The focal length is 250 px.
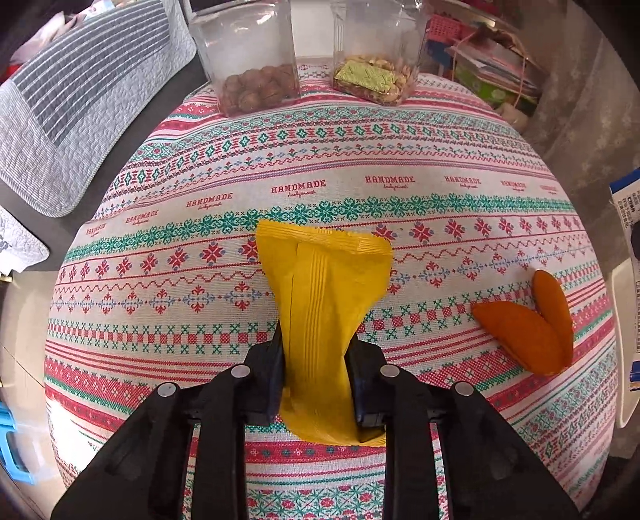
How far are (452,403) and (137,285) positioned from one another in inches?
7.88

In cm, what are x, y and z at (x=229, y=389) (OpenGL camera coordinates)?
(-2.8, -4.0, -6.8)

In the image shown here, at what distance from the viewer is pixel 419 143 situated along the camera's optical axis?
0.20m

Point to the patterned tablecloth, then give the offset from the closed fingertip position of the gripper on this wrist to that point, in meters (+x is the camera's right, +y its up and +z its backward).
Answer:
[199, 351], offset (-0.069, -0.018, 0.000)

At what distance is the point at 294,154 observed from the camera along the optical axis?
0.19 m

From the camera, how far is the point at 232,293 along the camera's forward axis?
5.72 inches

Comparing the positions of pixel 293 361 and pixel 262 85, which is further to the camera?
pixel 262 85

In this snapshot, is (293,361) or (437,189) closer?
(293,361)

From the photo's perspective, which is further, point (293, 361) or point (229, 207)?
point (229, 207)

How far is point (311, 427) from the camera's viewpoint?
84mm

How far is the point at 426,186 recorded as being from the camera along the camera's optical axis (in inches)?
6.96

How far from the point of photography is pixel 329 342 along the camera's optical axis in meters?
0.09

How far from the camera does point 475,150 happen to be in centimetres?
19.8

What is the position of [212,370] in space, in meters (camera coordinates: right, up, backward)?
(-0.060, -0.062, -0.126)

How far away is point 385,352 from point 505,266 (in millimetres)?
115

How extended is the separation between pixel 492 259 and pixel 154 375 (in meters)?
0.25

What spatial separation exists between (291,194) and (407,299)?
0.11m

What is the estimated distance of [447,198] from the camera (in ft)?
0.56
